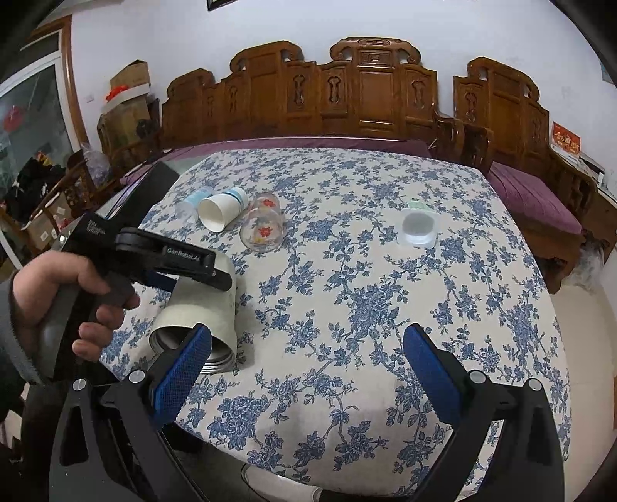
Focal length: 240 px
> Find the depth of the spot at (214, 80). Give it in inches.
51.1 inches
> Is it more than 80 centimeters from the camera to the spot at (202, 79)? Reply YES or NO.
YES
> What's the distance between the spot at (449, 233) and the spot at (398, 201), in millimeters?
131 millimeters
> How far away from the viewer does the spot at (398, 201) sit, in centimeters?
45.3 centimeters
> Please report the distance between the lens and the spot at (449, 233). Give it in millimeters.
366 millimeters
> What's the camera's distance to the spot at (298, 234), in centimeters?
39.4 centimeters
